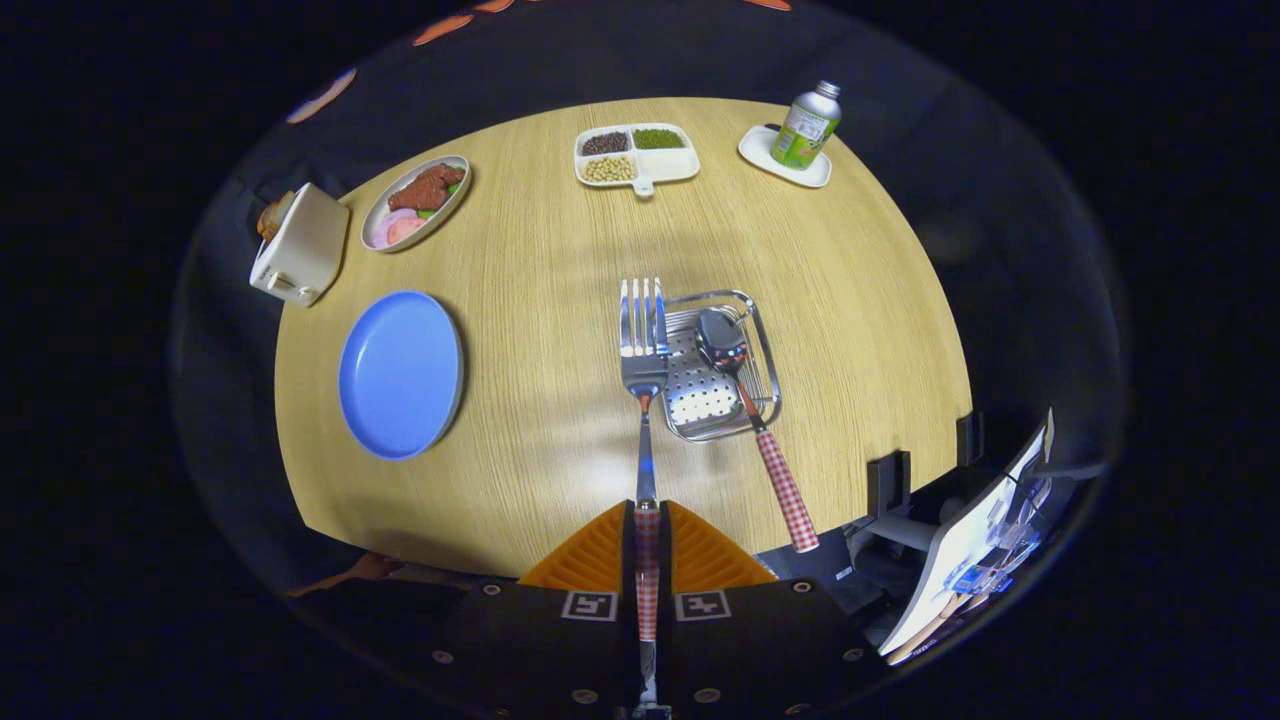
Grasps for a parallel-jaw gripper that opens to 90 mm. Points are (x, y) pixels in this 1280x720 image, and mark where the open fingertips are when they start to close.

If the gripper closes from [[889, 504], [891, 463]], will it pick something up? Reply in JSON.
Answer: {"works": false, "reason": "too_narrow"}

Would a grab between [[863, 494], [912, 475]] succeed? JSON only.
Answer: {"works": true}

